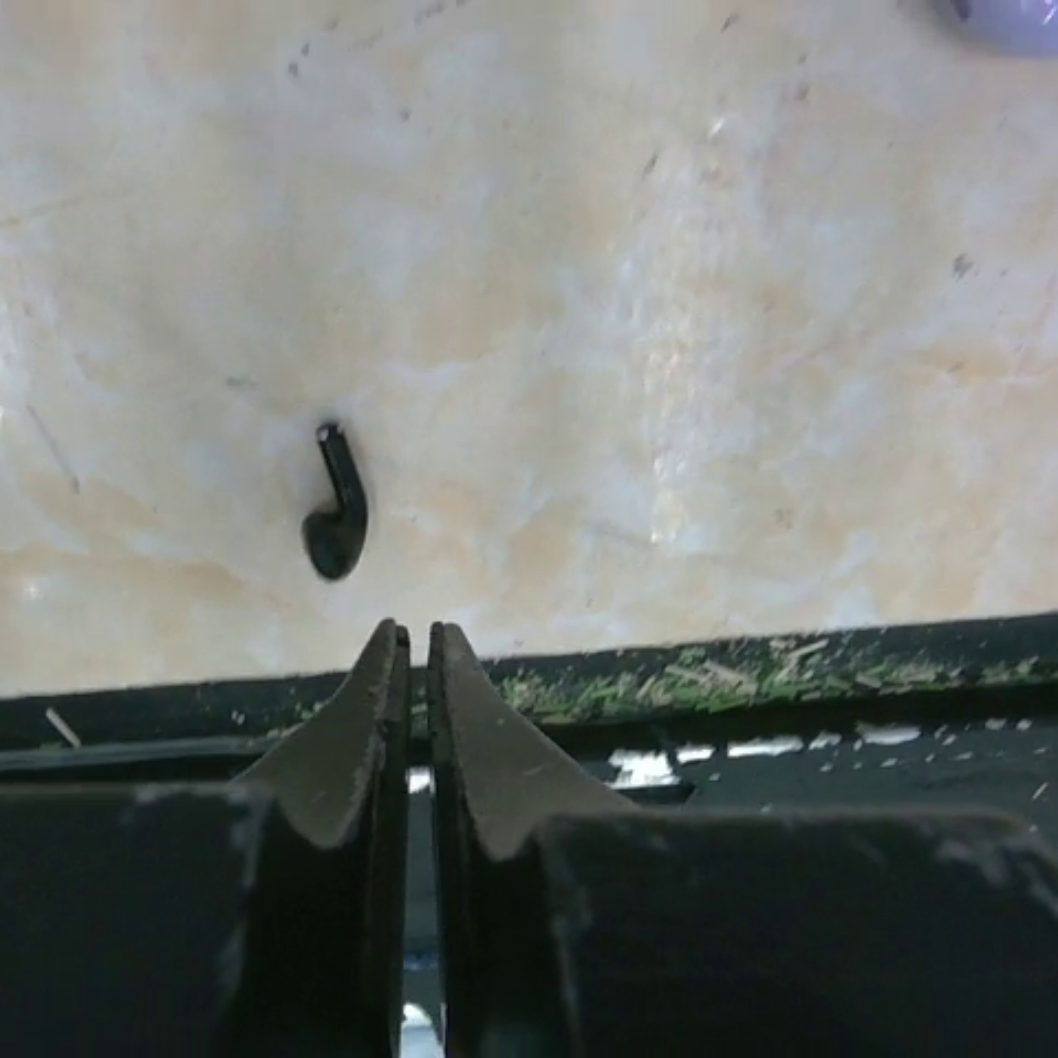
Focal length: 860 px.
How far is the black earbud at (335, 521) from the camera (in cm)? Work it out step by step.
Real span ≈ 3.5 cm
Edge pixels: (335, 424), (335, 578)
Span in pixels = 578 − 424 = 154 px
Distance from the camera = focal length × real span / span in pixels = 860 × 3.5 / 154 = 19.5 cm
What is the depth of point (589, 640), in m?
0.21
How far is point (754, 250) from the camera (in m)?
0.17
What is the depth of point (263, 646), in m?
0.20
